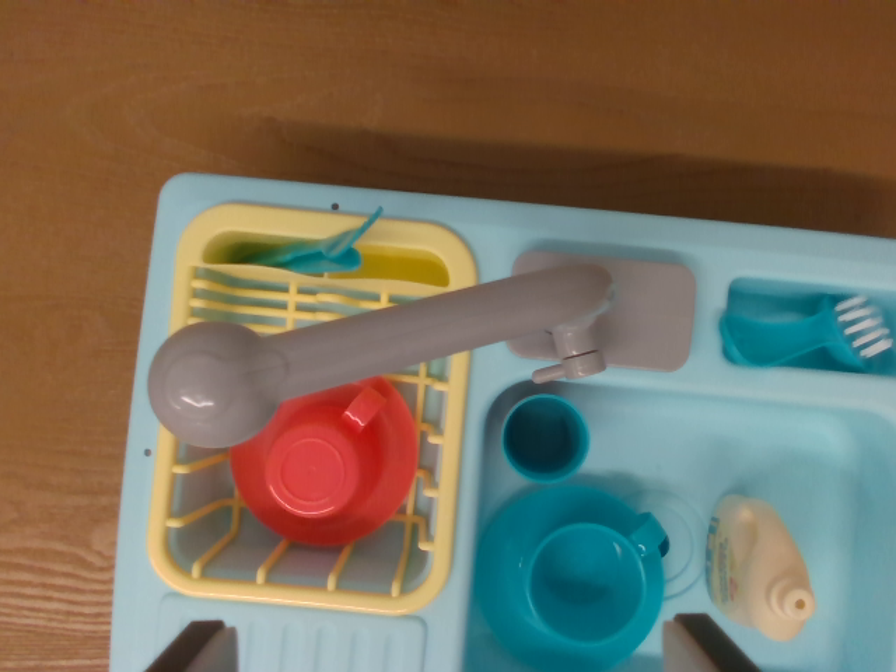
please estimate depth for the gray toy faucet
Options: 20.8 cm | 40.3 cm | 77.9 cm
20.8 cm
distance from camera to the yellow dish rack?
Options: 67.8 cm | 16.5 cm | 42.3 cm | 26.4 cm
42.3 cm
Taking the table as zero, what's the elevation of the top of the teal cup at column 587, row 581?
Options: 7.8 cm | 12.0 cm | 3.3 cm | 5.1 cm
7.8 cm
